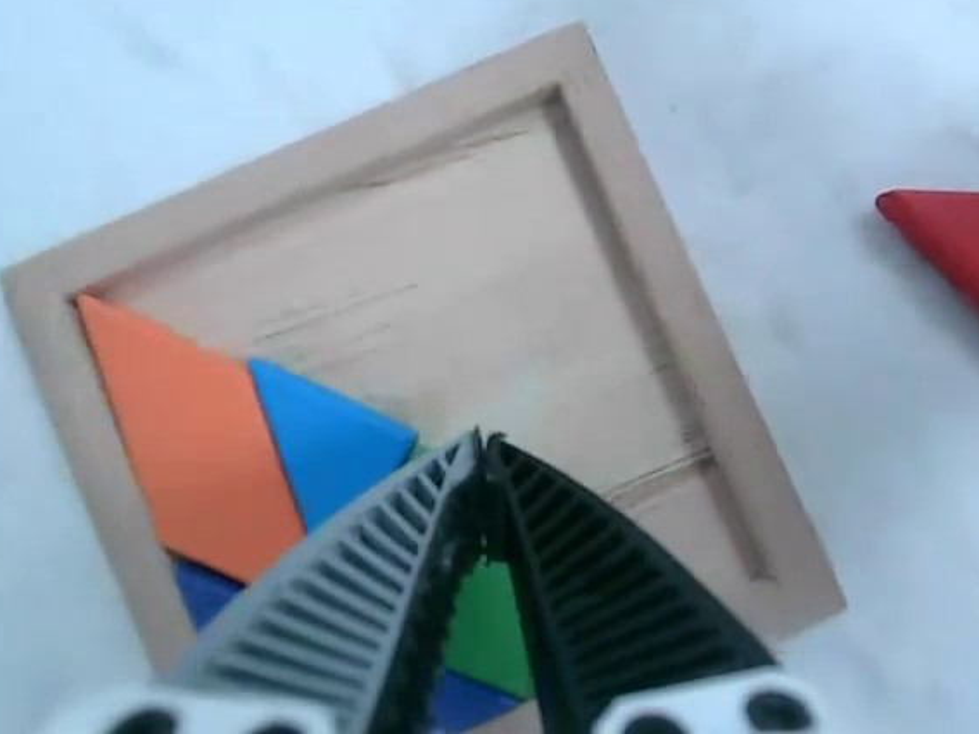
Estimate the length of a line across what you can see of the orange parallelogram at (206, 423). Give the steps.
Actual size ≈ 2.5 cm
Edges: (129, 451), (258, 406)
Size in pixels = √((258 − 129)² + (451 − 406)²) = 137 px
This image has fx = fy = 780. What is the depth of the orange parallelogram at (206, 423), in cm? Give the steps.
Depth = focal length × actual size ÷ size in pixels = 780 × 2.5 ÷ 137 = 14.2 cm
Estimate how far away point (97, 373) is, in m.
0.144
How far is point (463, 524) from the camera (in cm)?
11.3
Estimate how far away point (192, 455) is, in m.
0.142
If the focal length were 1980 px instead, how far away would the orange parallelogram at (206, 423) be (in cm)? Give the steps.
Depth = focal length × actual size ÷ size in pixels = 1980 × 2.5 ÷ 137 = 36.1 cm
